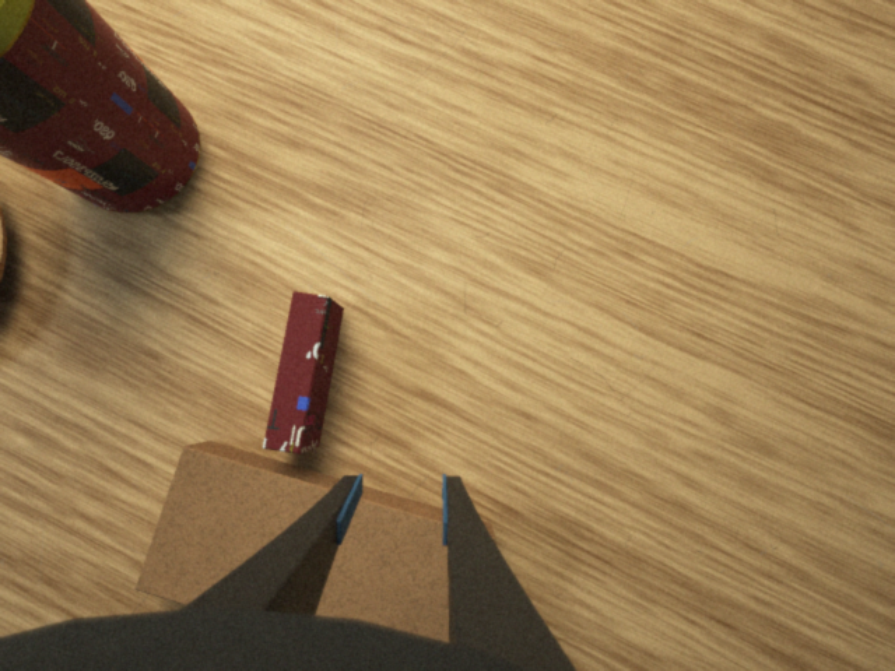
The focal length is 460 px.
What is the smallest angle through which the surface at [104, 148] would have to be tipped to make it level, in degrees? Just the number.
90

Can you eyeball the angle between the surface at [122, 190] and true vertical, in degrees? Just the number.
0

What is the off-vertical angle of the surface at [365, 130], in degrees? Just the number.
90

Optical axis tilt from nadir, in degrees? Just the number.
7

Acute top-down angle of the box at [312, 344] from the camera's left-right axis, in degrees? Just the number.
82

